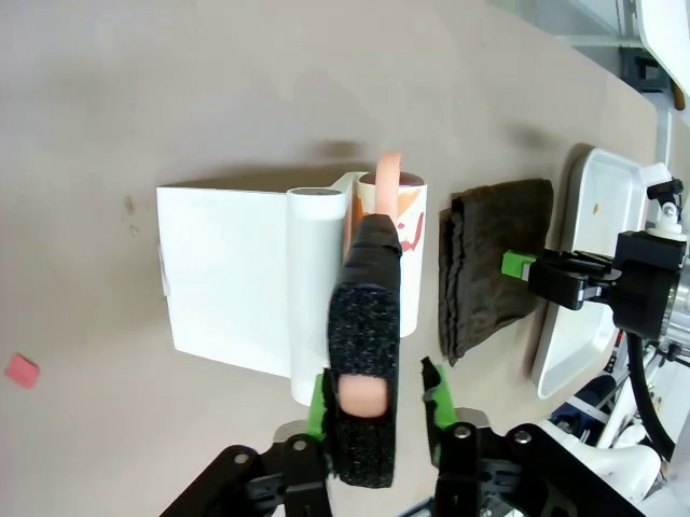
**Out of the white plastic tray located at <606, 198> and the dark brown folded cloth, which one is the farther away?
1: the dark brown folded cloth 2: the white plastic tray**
2

